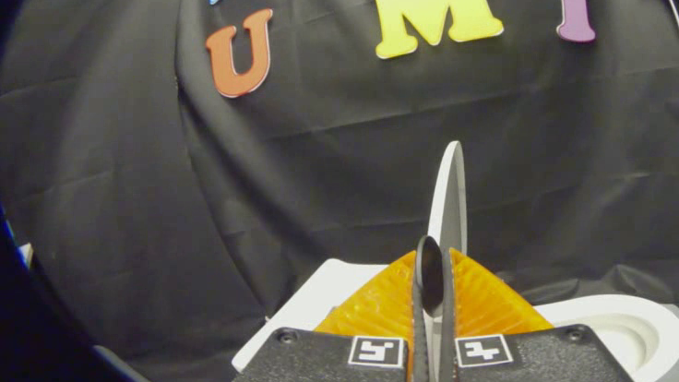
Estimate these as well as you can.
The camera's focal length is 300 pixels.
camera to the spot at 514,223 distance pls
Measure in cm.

93.4 cm or so.

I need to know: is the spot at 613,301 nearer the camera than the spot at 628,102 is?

yep

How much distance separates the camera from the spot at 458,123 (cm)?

The camera is 84.5 cm from the spot at 458,123.

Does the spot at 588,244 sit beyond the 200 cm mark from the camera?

nope

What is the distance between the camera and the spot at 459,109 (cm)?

Depth: 82.6 cm.

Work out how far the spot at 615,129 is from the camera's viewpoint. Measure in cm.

Roughly 64.4 cm.

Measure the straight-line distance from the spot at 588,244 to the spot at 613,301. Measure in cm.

Around 61.9 cm.

